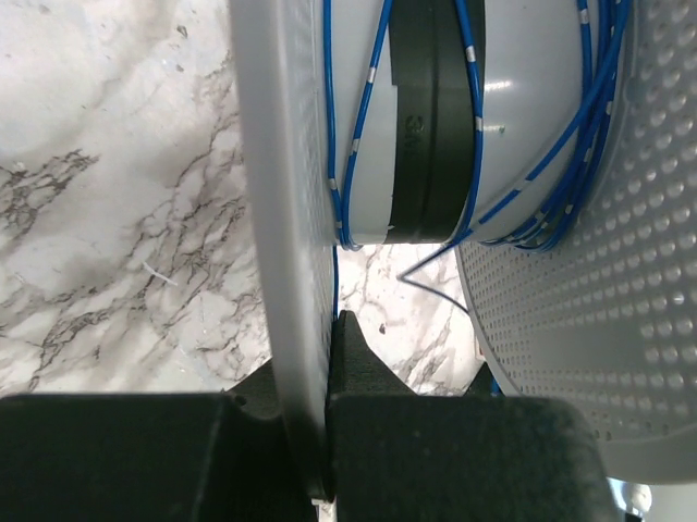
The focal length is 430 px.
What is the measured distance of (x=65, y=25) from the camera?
0.239 meters

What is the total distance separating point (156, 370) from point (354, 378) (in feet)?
0.733

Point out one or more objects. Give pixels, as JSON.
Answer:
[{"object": "black band", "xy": [430, 120]}]

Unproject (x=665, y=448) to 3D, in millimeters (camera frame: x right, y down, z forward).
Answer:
(54, 31, 73)

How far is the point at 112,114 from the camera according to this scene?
25.3 centimetres

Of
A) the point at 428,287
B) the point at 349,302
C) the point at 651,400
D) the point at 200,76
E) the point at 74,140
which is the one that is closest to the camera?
the point at 651,400

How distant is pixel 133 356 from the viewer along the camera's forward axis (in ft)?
0.850

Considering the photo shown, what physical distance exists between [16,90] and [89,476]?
0.274 m

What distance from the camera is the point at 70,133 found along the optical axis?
23.9cm

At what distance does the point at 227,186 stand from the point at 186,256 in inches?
2.22

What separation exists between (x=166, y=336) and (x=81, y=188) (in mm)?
101

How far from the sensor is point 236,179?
11.91 inches

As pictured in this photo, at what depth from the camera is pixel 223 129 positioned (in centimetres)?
29.6

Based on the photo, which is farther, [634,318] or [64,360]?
[64,360]

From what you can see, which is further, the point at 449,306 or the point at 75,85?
the point at 449,306

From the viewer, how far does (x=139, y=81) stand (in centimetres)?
26.2

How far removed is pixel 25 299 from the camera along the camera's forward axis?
0.742 feet

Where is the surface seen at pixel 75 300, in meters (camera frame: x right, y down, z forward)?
(-0.157, 0.020, 0.240)
